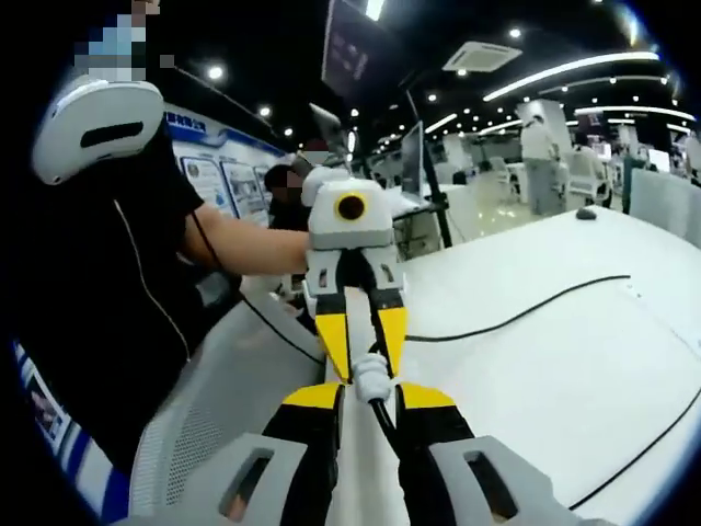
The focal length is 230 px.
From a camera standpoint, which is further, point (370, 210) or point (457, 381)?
point (457, 381)

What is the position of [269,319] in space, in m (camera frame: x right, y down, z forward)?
(-0.146, 0.076, 0.355)

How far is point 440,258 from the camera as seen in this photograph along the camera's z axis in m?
0.629

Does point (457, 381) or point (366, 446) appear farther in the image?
point (457, 381)

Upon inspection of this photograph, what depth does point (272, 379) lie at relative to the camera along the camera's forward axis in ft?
0.917

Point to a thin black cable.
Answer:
(383, 423)

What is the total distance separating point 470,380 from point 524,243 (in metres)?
0.489

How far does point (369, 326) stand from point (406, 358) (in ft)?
0.411

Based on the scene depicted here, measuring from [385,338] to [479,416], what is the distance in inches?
6.92

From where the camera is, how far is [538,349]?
24.2 centimetres

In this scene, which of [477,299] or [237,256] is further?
[477,299]

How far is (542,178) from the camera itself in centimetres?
260.2

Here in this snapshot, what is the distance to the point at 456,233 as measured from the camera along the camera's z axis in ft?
6.691

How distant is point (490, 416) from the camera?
0.630 feet

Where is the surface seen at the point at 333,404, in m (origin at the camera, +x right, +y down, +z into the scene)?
(-0.010, 0.052, 0.081)

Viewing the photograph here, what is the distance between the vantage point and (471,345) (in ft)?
1.003

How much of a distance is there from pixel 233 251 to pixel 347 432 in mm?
293

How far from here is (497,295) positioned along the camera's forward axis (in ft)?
1.279

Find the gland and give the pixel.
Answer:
[370, 374]
